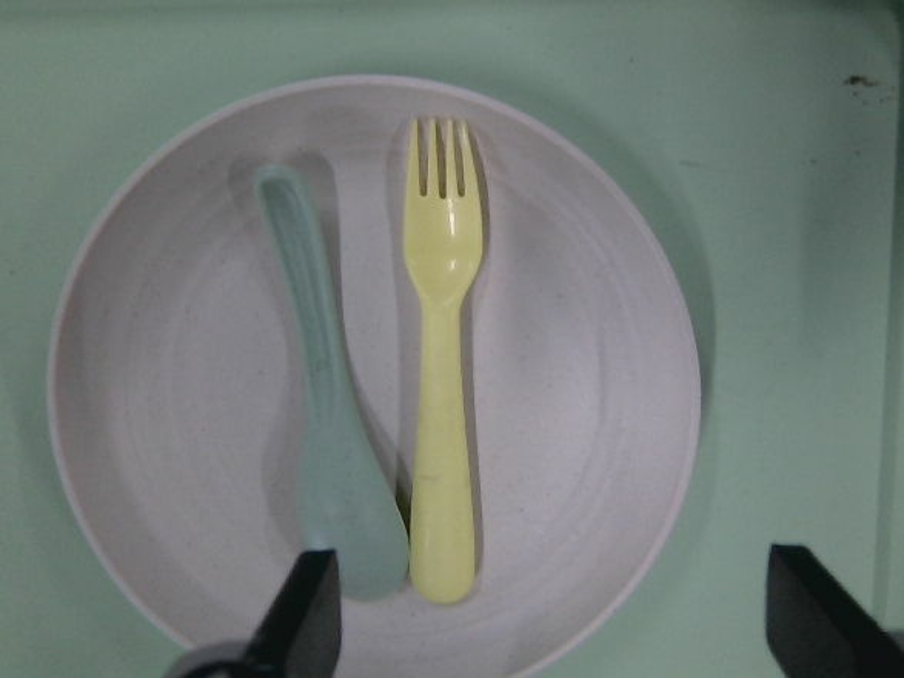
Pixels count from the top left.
If this photo were cut into a left photo and a right photo, which one, right or left, would the plate near (176, 401) mostly be missing from?
A: left
B: right
Answer: B
If you faced the camera, which of your ears, left or right, would be nearer to the tray near (767, 99)?
A: left
B: right
Answer: A
